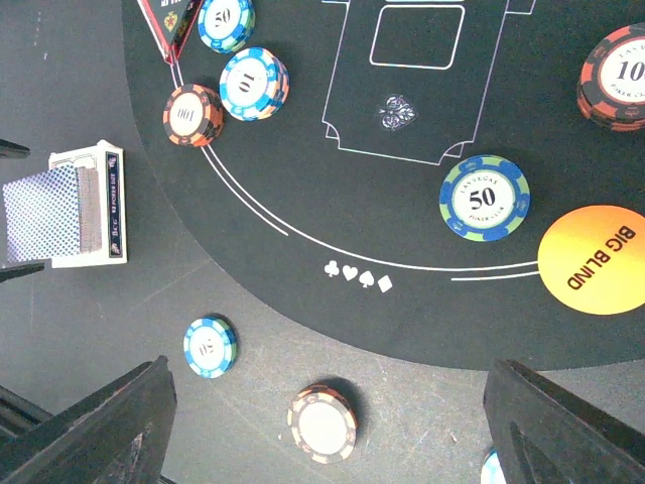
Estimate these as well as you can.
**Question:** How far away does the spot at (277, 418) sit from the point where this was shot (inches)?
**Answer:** The depth is 9.8 in.

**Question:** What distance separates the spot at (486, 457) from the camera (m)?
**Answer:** Maybe 0.198 m.

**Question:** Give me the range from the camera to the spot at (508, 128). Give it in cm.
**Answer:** 19.3 cm from the camera.

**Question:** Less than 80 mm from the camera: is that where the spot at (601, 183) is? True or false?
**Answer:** false

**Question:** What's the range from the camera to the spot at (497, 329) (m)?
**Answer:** Approximately 0.195 m.

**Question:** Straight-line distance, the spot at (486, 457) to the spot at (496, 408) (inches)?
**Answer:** About 5.4 in, straight-line.

